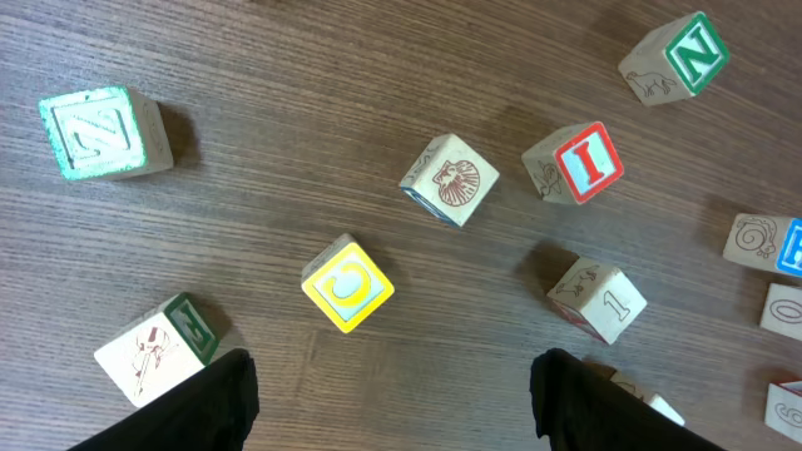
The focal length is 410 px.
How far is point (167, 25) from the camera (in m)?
0.17
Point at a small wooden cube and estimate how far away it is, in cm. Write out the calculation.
Pixel: (572, 162)
Edges: (535, 185), (611, 145)
Span in the image = sqrt((611 - 535)**2 + (185 - 145)**2) = 86 px
True span ~ 4.0 cm
Distance from the camera = focal length * true span / span in the image = 410 * 4.0 / 86 = 19.1 cm
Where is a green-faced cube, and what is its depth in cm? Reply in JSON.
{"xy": [678, 58], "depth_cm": 19.3}
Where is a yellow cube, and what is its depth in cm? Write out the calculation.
Pixel: (346, 286)
Edges: (318, 307), (372, 260)
Span in the image = sqrt((372 - 318)**2 + (307 - 260)**2) = 72 px
True span ~ 3.0 cm
Distance from the camera = focal length * true span / span in the image = 410 * 3.0 / 72 = 17.1 cm
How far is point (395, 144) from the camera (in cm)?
20.1
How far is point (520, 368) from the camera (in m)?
0.23
